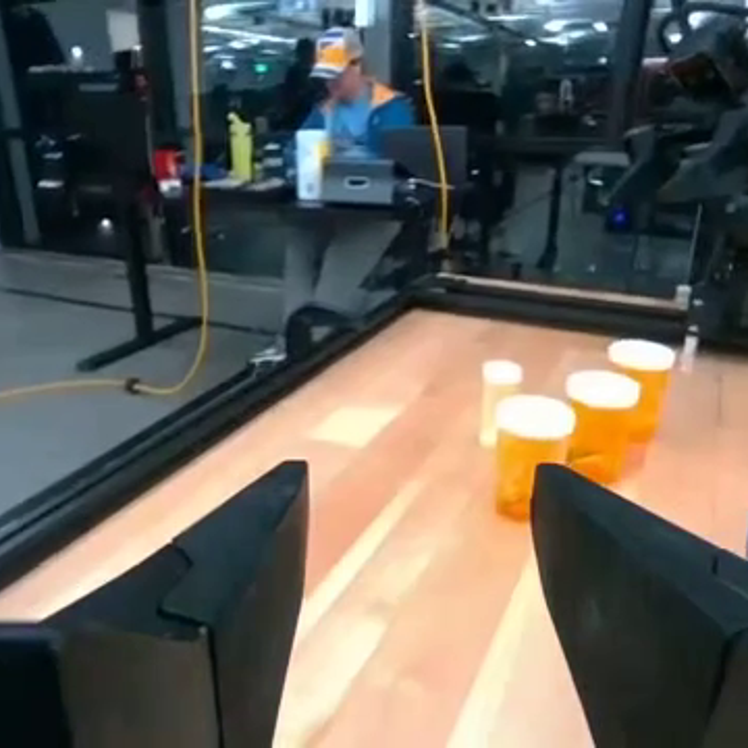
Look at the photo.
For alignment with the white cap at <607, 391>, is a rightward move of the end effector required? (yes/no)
Yes.
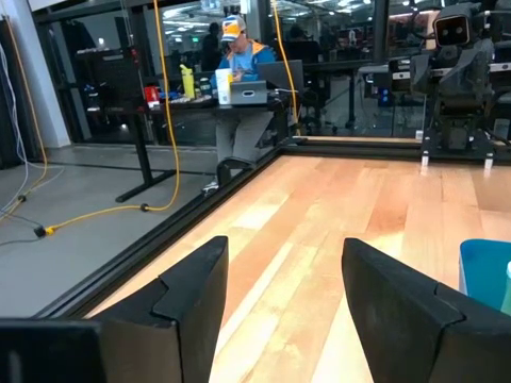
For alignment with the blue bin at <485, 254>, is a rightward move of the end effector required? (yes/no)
Yes.
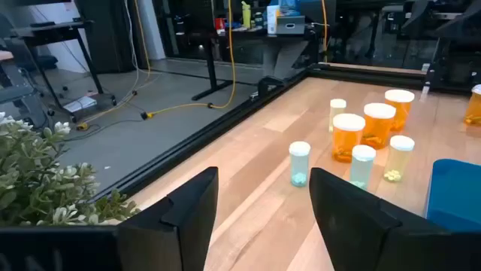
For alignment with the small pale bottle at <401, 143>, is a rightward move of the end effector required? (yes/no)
Yes.
